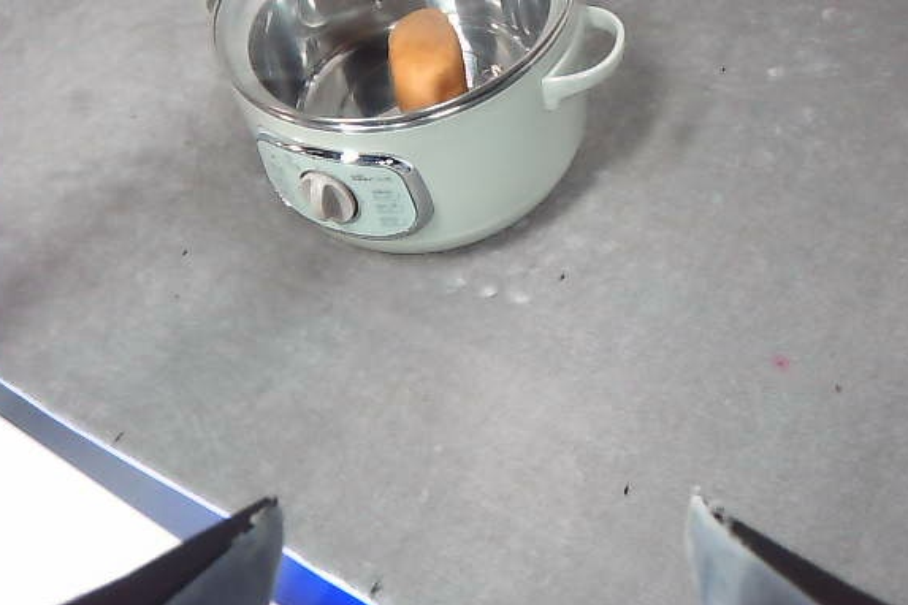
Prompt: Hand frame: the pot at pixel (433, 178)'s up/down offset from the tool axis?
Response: Up: 0.028 metres.

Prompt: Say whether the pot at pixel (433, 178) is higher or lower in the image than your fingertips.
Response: Higher.

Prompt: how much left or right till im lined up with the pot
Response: Left: 0.039 metres.

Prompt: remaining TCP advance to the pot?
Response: 0.344 metres.

